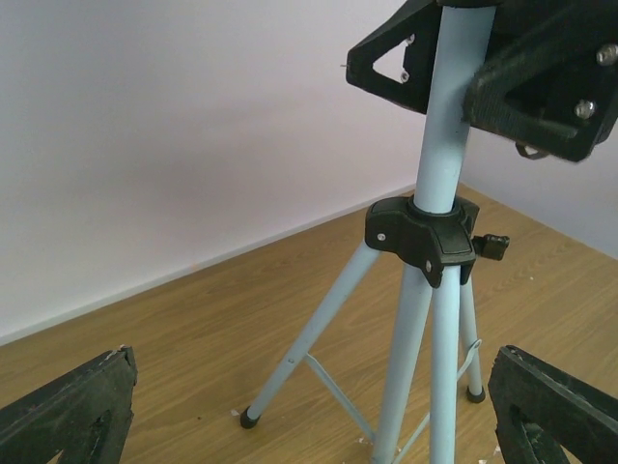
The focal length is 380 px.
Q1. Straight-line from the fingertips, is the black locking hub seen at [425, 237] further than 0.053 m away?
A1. yep

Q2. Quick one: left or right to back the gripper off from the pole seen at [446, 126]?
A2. left

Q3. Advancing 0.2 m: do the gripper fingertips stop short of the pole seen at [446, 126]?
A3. nope

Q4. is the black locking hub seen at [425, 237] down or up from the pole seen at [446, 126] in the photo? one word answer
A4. down

